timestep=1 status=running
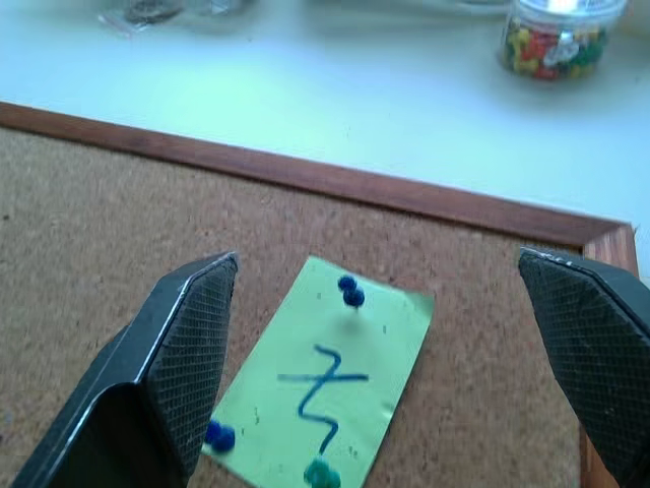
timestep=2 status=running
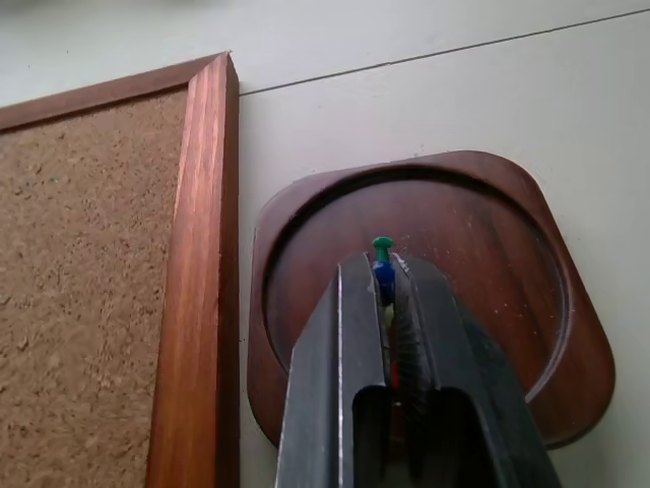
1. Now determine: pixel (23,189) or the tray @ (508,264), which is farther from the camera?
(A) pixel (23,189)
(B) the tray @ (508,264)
A
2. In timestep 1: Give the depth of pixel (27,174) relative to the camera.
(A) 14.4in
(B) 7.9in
B
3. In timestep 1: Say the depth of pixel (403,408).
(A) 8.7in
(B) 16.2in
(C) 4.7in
C
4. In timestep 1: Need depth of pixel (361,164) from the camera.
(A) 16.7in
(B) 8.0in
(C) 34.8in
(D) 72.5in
B
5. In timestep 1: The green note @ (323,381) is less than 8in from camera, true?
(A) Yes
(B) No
A
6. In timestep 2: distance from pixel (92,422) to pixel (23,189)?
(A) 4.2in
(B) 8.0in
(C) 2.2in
A
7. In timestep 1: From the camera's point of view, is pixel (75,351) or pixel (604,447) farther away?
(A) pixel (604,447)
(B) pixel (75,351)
B
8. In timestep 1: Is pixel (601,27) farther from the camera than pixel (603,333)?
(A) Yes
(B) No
A
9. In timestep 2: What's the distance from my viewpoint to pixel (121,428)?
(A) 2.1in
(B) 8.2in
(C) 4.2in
C
